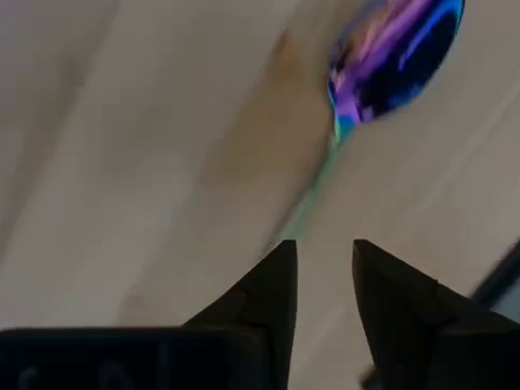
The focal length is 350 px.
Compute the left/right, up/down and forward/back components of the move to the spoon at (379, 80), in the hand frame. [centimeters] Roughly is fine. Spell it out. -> right by two centimetres; up by five centimetres; forward by three centimetres
